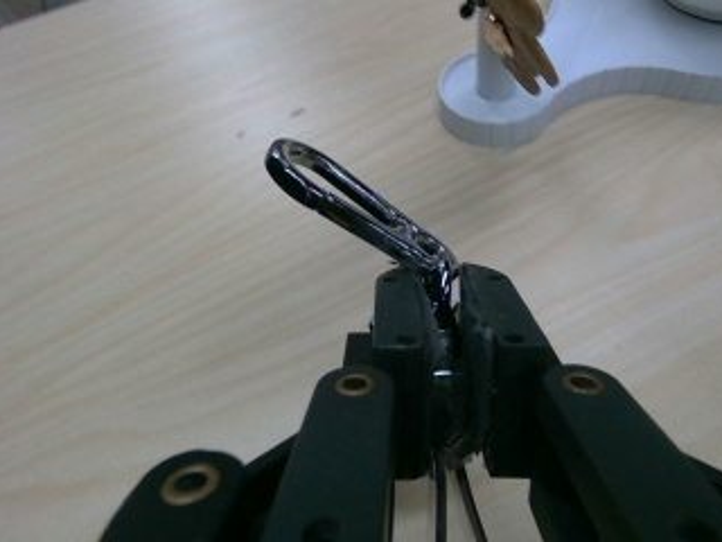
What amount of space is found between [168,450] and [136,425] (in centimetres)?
1.7

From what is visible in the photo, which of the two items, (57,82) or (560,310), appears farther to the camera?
(57,82)

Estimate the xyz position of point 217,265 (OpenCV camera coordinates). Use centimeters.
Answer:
(-6.4, -0.3, 22.6)

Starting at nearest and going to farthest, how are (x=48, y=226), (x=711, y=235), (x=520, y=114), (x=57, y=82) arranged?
(x=711, y=235) → (x=520, y=114) → (x=48, y=226) → (x=57, y=82)

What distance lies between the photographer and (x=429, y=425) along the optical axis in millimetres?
79

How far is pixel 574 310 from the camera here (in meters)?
0.188

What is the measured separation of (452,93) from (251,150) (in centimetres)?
10.7

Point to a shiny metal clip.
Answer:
(357,208)

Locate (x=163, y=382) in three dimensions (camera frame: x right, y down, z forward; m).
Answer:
(-0.078, 0.044, 0.201)

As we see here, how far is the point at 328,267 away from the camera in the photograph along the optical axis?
0.710 feet

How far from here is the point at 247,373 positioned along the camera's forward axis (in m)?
0.197

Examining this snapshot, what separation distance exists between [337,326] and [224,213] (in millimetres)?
85

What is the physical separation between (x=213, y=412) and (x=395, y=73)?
0.655ft

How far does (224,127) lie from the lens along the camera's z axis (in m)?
0.273

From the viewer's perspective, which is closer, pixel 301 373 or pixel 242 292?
pixel 301 373

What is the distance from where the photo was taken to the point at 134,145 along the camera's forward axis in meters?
0.276

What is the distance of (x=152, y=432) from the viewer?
0.191 m

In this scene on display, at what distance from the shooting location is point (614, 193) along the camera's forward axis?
211 millimetres
